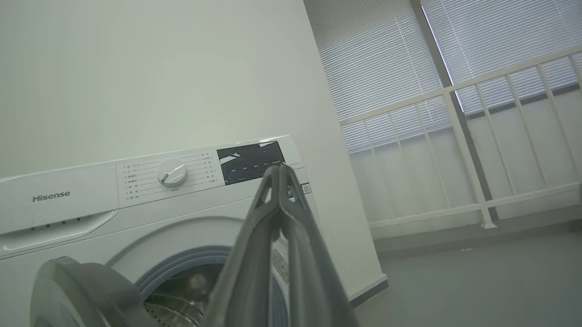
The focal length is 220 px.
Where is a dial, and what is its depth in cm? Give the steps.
Pixel: (172, 172)
Endpoints: (157, 173), (187, 173)
Span in the image = 187 - 157 = 30 px
True span ≈ 5.6 cm
Depth = focal length · true span / span in the image = 220 · 5.6 / 30 = 41.1 cm
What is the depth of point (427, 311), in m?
0.992
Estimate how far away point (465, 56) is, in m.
1.623
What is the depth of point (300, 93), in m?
1.230
